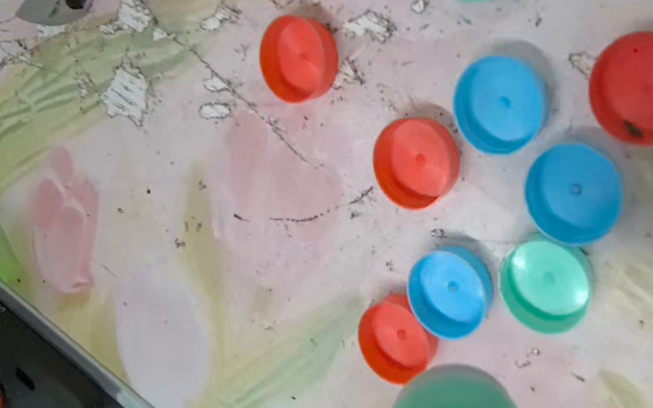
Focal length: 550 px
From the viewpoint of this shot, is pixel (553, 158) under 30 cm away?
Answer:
Yes.
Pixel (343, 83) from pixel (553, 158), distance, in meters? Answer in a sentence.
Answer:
Pixel (343, 83) and pixel (553, 158) are 0.073 m apart.
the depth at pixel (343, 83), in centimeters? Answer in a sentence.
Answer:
From the lens, pixel (343, 83) is about 18.1 cm away.
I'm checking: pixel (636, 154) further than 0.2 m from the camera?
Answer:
No.
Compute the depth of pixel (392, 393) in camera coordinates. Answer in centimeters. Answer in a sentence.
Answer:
The camera is separated from pixel (392, 393) by 19.7 cm.
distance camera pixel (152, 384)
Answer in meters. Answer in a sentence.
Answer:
Looking through the camera, pixel (152, 384) is about 0.277 m away.
